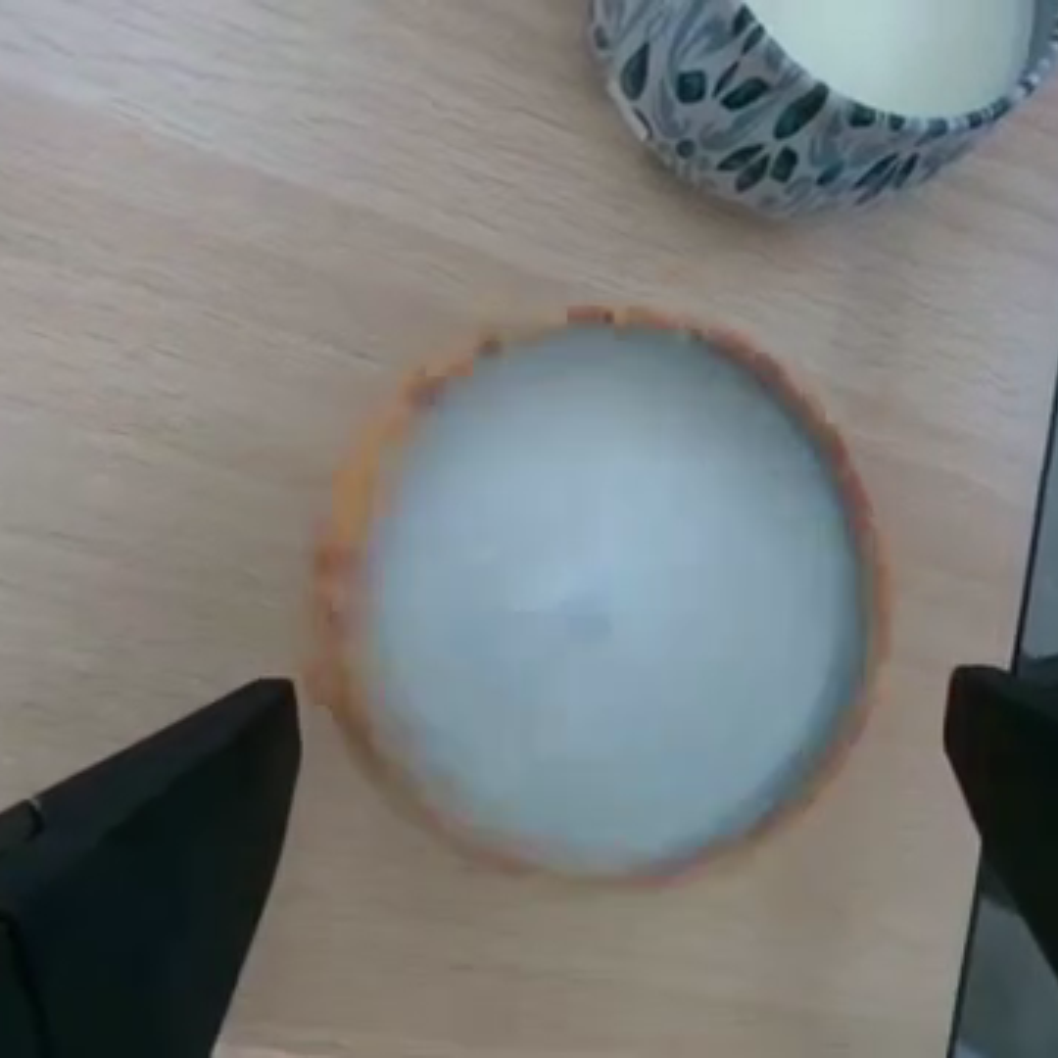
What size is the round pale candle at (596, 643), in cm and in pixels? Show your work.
Actual size ≈ 7.8 cm
Edges: (585, 877), (613, 313)
Apparent size = √((613 − 585)² + (877 − 313)²) = 565 px
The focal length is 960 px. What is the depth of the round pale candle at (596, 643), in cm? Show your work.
Depth = focal length × actual size ÷ apparent size = 960 × 7.8 ÷ 565 = 13.3 cm
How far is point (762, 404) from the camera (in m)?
0.141
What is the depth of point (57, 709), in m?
0.112
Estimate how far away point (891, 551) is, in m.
0.148
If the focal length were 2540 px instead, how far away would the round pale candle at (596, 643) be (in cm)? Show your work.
Depth = focal length × actual size ÷ apparent size = 2540 × 7.8 ÷ 565 = 35.1 cm
